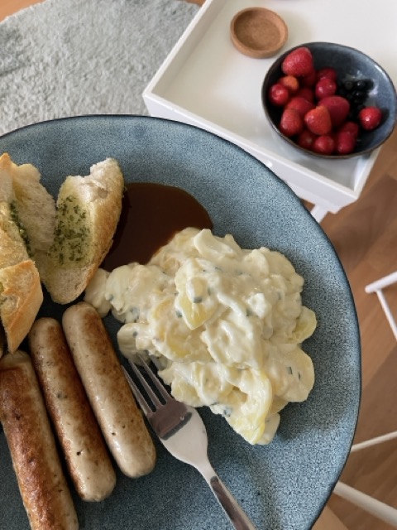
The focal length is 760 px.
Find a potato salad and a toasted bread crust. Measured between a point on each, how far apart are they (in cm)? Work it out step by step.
Potato salad: pixel (216, 325), depth: about 42.0 cm
Toasted bread crust: pixel (97, 223), depth: about 44.7 cm
Gap across the image: about 9.0 cm
Depth gap = 44.7 - 42.0 = 2.7 cm
Straight-line distance = sqrt(gap across the image^2 + depth gap^2) = sqrt(9.0^2 + 2.7^2) = 9.4 cm
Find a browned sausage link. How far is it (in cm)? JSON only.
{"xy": [71, 412], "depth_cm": 41.2}
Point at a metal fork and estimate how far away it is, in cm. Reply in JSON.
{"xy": [184, 438], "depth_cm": 42.5}
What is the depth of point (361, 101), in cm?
53.5
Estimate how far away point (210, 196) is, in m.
0.47
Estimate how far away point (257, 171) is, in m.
0.47
